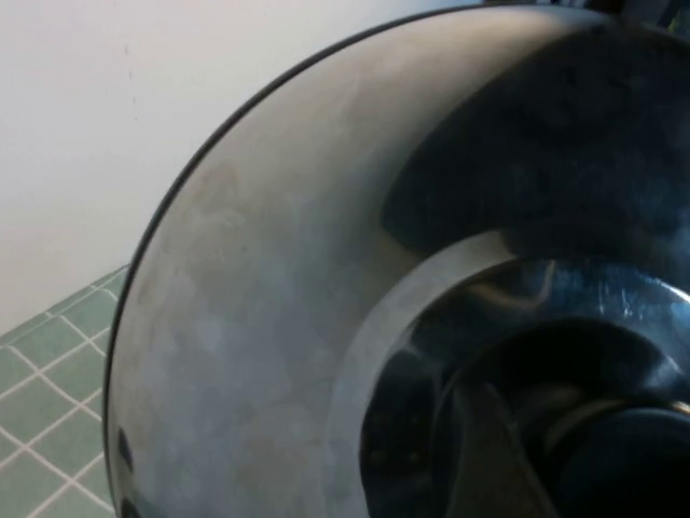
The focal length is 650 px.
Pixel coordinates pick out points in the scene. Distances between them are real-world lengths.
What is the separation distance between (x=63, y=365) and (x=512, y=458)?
20.58 inches

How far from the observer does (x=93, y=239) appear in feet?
1.674

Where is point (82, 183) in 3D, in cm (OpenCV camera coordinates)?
(-18.6, -6.0, 47.2)

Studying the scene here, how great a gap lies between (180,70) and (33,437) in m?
0.300

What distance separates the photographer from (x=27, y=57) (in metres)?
0.383

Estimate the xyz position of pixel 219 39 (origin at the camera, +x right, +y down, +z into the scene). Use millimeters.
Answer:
(-102, -191, 548)

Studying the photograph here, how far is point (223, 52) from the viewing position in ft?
1.839

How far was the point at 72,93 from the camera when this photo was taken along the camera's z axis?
1.396 feet

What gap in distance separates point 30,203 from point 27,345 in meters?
0.126

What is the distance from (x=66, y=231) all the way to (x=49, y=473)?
0.564 feet

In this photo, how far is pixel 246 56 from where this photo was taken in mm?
591

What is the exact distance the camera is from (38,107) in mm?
406

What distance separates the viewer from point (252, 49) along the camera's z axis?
0.594 meters

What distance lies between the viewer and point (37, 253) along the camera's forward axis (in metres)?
0.467

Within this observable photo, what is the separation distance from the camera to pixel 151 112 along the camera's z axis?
51.1 centimetres

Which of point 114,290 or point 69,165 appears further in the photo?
point 114,290

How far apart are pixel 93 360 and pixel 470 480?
1.720 feet

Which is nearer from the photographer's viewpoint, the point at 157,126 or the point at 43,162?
the point at 43,162

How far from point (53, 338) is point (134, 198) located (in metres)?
0.129

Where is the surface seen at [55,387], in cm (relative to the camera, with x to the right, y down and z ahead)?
(-22.6, 9.5, 52.1)

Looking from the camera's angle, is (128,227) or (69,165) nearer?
(69,165)
